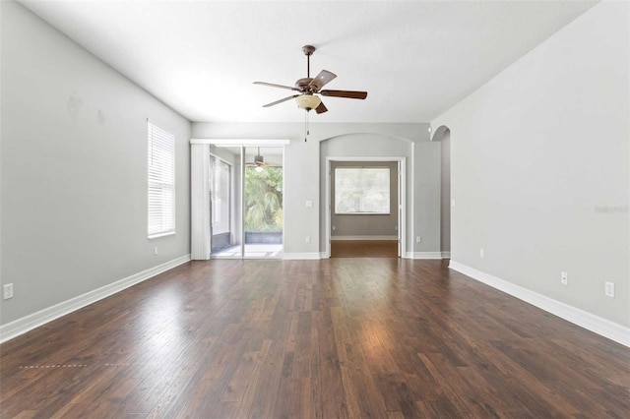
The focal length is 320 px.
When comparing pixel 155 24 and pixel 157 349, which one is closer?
pixel 157 349

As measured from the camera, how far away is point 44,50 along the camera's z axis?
9.75ft

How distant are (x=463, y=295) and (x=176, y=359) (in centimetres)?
317

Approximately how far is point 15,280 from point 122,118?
7.59 ft

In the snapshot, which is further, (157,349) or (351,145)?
(351,145)

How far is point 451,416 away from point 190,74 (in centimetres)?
438

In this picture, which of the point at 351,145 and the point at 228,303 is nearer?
the point at 228,303

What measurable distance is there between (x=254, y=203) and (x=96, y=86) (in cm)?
344

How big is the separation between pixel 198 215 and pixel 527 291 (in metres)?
5.52

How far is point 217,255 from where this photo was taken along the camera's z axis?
658 cm

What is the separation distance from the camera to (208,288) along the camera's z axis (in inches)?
164

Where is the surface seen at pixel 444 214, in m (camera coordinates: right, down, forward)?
(2.72, 0.11, 6.78)

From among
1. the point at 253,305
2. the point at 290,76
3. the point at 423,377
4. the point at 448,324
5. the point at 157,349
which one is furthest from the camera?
the point at 290,76

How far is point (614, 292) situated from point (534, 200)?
1.21 m

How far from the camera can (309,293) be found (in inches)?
154

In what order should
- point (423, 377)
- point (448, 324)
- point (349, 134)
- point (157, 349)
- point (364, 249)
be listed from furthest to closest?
point (364, 249)
point (349, 134)
point (448, 324)
point (157, 349)
point (423, 377)

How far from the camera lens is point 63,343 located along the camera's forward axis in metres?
2.46

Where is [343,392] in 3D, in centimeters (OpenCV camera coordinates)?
(15, 101, 178)

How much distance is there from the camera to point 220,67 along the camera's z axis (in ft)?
12.9

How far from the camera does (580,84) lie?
293 centimetres

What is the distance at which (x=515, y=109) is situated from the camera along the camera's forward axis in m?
3.85

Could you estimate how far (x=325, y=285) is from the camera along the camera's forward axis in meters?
4.32

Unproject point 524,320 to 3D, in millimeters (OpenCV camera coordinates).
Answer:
(1948, 1031, 3002)
